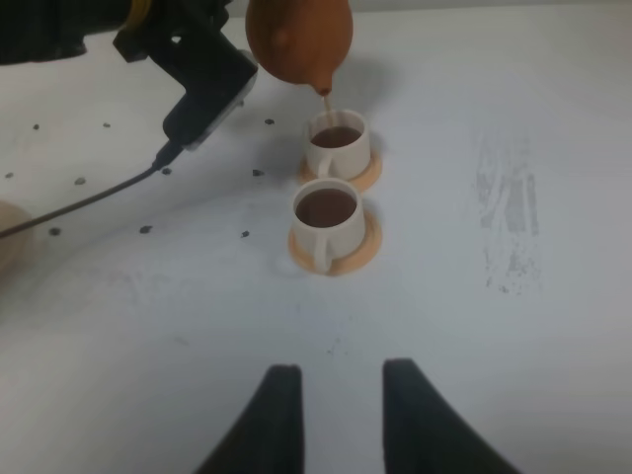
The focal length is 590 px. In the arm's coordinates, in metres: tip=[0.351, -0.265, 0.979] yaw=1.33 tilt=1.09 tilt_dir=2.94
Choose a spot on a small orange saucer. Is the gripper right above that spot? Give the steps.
Small orange saucer: at (361, 250)
Where the gripper would land: below the image
Error right in the image ≈ 0.016 m
Error up in the image ≈ 0.226 m
Image right, in the arm's axes = (cos(yaw), sin(yaw)) = (cos(1.33), sin(1.33)) = (0.238, 0.971)
Image up, in the arm's axes = (-sin(yaw), cos(yaw)) = (-0.971, 0.238)
Move = error right * image right + error up * image up = 0.016 * (0.238, 0.971) + 0.226 * (-0.971, 0.238) = (-0.216, 0.069) m
New position = tip + move = (0.351, -0.265) + (-0.216, 0.069) = (0.135, -0.196) m
Length of the move = sqrt((-0.216)^2 + 0.069^2) = 0.227 m
Lined up (within 0.02 m)? 0.227 >= 0.02, so no
